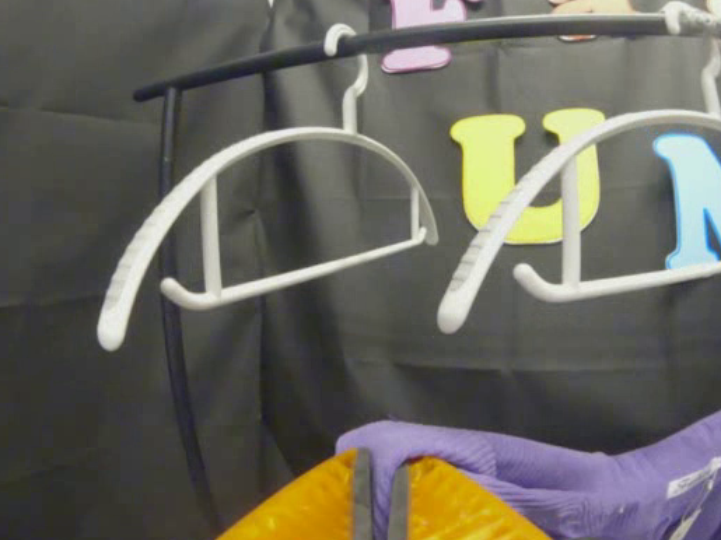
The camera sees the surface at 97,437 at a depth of 794 mm.
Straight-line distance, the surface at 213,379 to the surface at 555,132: 980 mm.
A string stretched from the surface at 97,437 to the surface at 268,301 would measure 559 mm.
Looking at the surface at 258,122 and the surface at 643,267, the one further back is the surface at 258,122.
